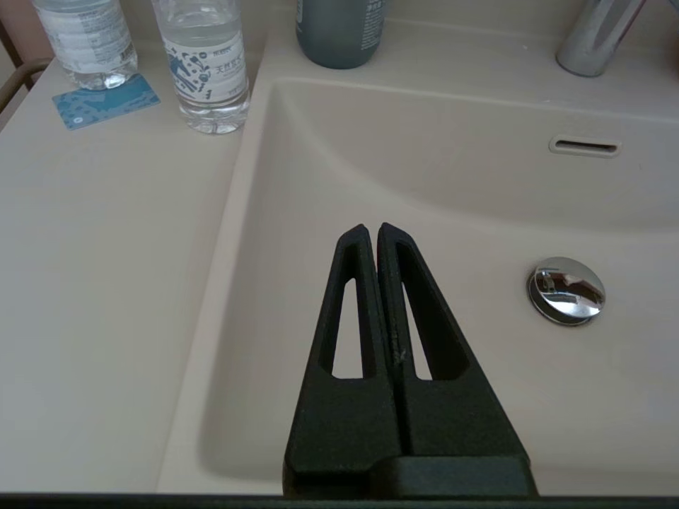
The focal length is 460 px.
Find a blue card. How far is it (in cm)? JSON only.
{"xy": [105, 101], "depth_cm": 44.3}
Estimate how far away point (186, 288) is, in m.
0.337
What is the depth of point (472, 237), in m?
0.468
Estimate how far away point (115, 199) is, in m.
0.378
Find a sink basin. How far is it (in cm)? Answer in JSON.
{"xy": [658, 388], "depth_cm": 38.0}
